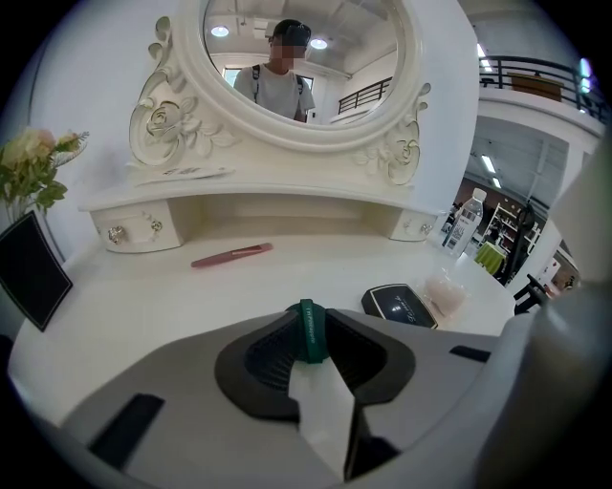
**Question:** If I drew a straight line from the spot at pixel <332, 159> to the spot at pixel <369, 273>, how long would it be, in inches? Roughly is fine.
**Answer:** Somewhere around 9 inches.

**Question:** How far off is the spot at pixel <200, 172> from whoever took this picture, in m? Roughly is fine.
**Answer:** The spot at pixel <200, 172> sits about 0.17 metres away.

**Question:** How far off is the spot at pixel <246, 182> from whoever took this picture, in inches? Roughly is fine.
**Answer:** Close to 6 inches.

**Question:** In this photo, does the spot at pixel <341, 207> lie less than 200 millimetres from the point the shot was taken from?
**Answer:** nope

